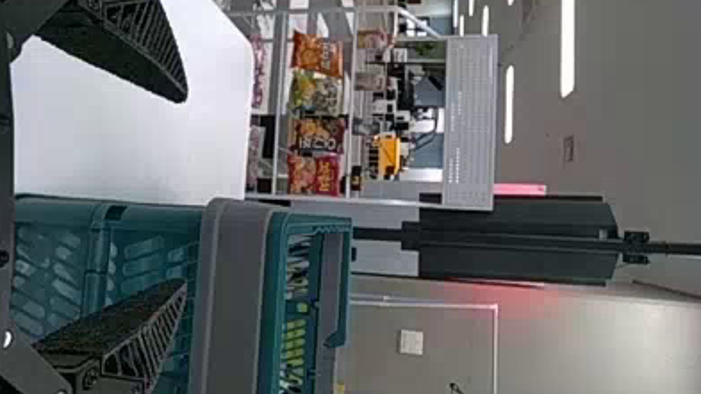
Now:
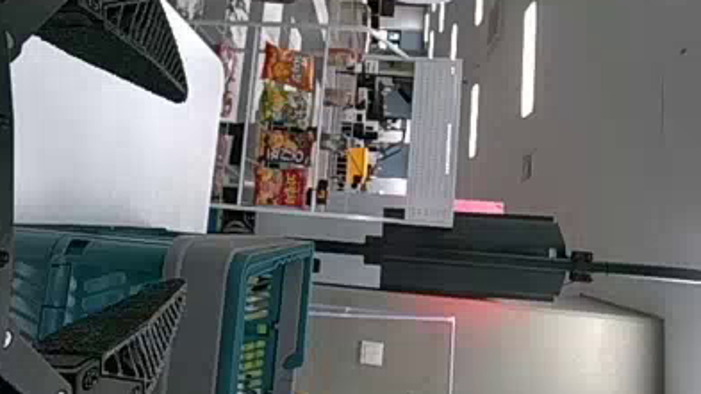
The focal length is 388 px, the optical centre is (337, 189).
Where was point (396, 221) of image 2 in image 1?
[433, 206]
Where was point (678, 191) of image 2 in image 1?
out of view
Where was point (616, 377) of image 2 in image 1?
[679, 367]
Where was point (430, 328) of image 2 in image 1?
[472, 317]
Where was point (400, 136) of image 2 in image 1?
[432, 125]
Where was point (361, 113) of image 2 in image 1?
[391, 103]
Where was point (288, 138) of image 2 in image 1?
[319, 125]
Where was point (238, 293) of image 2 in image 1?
[278, 252]
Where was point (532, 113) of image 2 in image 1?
[573, 92]
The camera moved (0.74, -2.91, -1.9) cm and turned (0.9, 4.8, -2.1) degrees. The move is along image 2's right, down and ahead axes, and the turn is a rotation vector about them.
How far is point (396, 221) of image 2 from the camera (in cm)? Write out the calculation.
Match in image 1: (433, 206)
Lens distortion: small
With the camera's turn undone = (433, 206) rotated by (-0.9, -4.8, 2.1) degrees = (398, 215)
Shift in y = 215 - 221 = -6 px, too small to triangulate
Depth ~ 156.7 cm
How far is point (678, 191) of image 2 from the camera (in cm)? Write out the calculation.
Match in image 1: out of view, so can't triangulate
Depth ~ 210.0 cm
